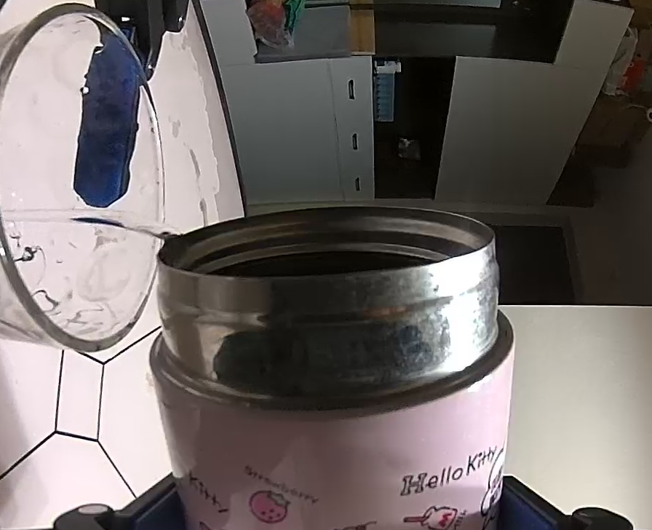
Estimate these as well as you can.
[request] Measure the straight-line distance from the spot at pixel (x=196, y=371) to the pink flask at (x=340, y=484). Answer in metres.
[reply] 0.03
[request] Measure the straight-line distance from the spot at pixel (x=572, y=188) to the spot at pixel (x=383, y=114). Answer in metres.
[reply] 1.15
[request] Measure the straight-line distance from the spot at pixel (x=321, y=35) to the spot at pixel (x=337, y=180). Answer in metres.
[reply] 0.88
[request] Measure the straight-line distance from the spot at pixel (x=262, y=474) to the spot at pixel (x=538, y=223). Answer in metres.
[reply] 3.16
[request] Which is closest to the camera between the spot at pixel (x=321, y=35) and the pink flask at (x=340, y=484)?
[reply] pink flask at (x=340, y=484)
